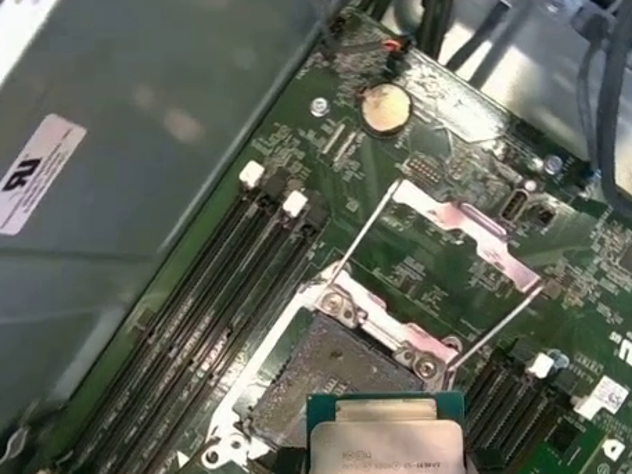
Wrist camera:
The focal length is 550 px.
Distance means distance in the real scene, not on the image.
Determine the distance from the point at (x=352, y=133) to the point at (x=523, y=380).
~123 millimetres

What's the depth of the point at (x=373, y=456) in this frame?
~149 millimetres

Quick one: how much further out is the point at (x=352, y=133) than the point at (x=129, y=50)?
~104 millimetres

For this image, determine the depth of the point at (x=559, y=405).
~212 millimetres

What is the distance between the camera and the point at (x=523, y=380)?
~212 millimetres

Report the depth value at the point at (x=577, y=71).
~240 millimetres

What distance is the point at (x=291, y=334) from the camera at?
~228 millimetres

